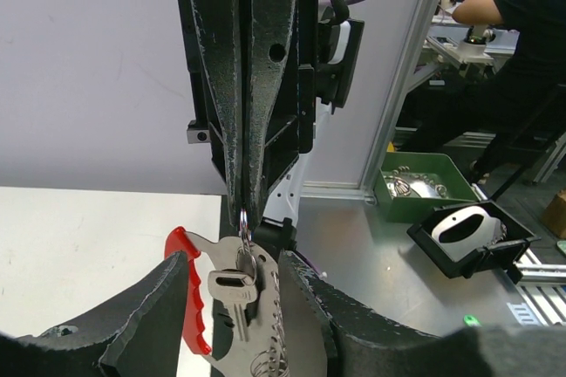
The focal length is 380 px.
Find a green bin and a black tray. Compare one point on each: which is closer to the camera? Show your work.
Green bin: at (402, 209), depth ≈ 77.2 cm
Black tray: at (492, 257), depth ≈ 66.2 cm
Comparison: 66.2 < 77.2
Answer: black tray
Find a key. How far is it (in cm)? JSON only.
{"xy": [230, 291], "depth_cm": 17.7}
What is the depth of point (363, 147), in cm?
81.7
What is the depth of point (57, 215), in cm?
75.1
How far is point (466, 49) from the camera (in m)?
1.635
